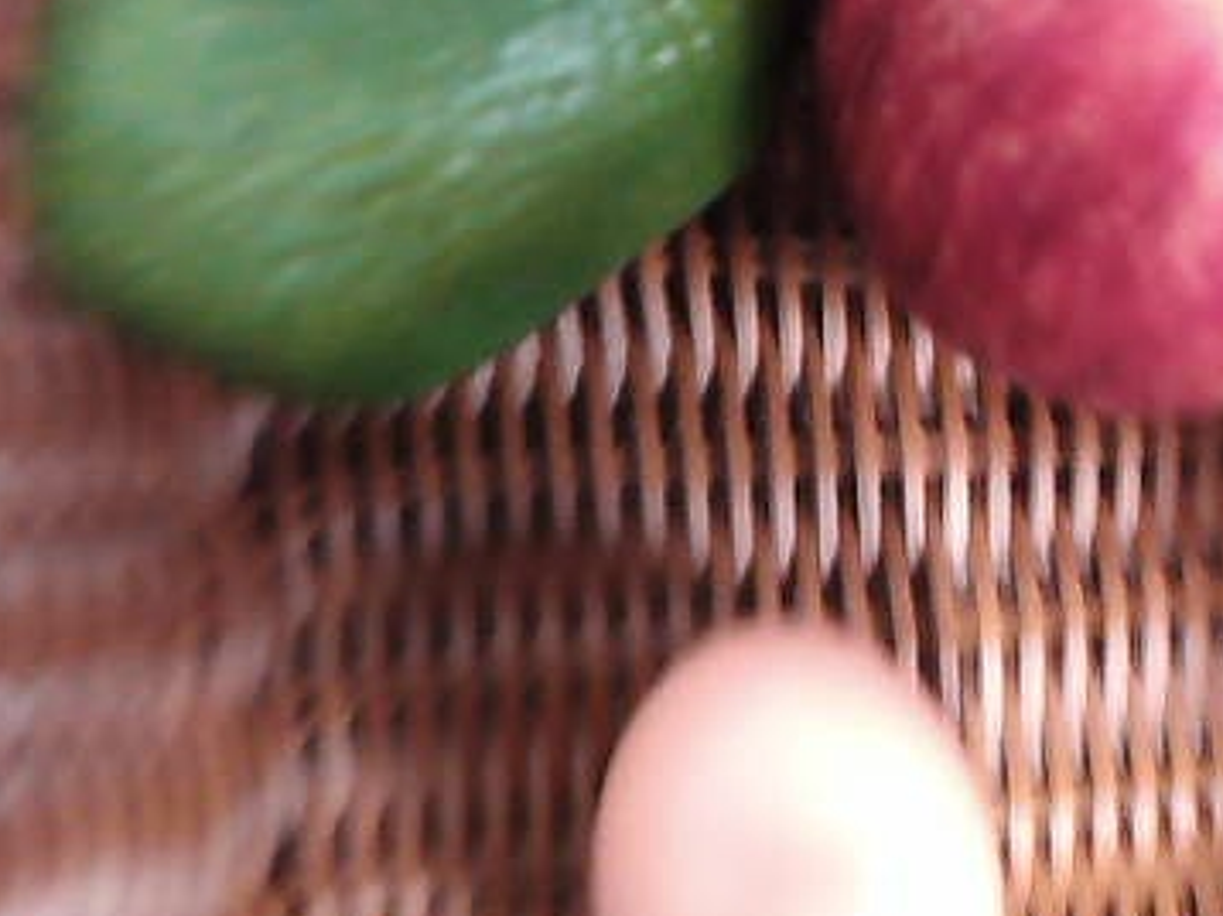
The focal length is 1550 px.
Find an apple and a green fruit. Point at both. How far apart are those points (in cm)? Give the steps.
Apple: pixel (1176, 131), depth ≈ 12.3 cm
Green fruit: pixel (363, 121), depth ≈ 13.1 cm
Difference in the image plane ≈ 6.7 cm
Depth difference = 13.1 − 12.3 = 0.8 cm
Straight-line distance = √(difference in the image plane² + depth difference²) = √(6.7² + 0.8²) = 6.7 cm
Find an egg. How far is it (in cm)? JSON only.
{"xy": [794, 890], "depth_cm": 15.3}
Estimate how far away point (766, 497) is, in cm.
18.8
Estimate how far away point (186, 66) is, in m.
0.128
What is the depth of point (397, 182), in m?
0.134
